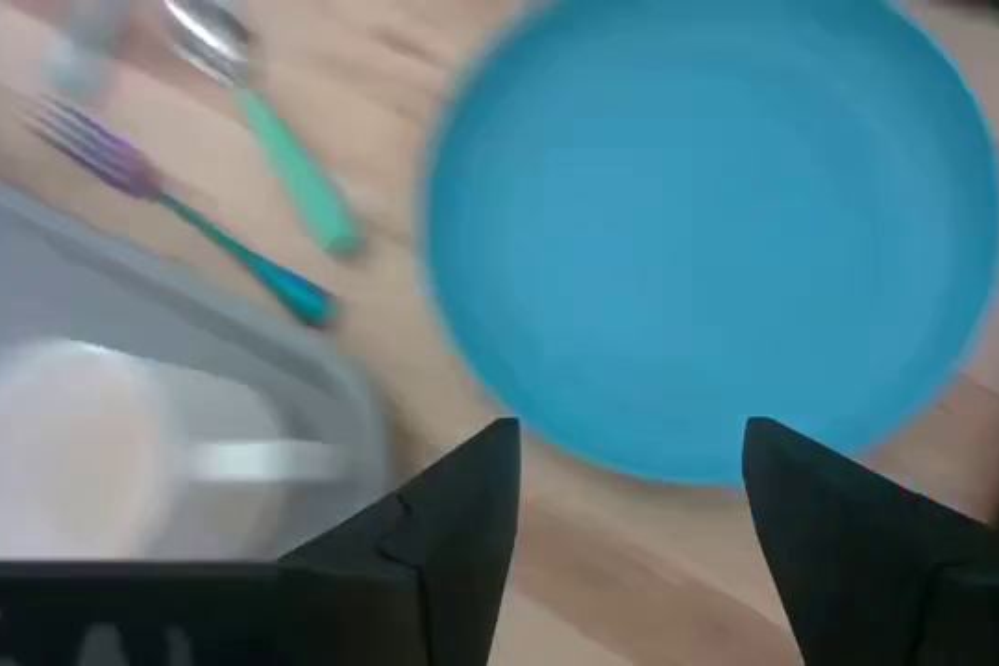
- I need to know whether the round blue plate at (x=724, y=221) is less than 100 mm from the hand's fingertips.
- No
